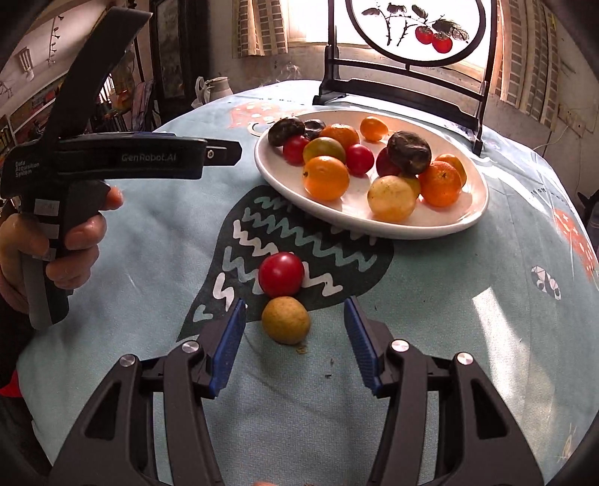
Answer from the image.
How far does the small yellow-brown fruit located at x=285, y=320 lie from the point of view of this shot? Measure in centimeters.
Approximately 12 cm.
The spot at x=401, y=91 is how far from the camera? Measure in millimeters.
Approximately 372 mm.
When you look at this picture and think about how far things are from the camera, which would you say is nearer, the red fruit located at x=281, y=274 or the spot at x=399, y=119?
The red fruit located at x=281, y=274.
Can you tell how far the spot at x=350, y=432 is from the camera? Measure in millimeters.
Approximately 88 mm.
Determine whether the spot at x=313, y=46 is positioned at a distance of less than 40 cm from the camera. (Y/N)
N.
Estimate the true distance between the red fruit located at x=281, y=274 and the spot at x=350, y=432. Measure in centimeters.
Approximately 10 cm.
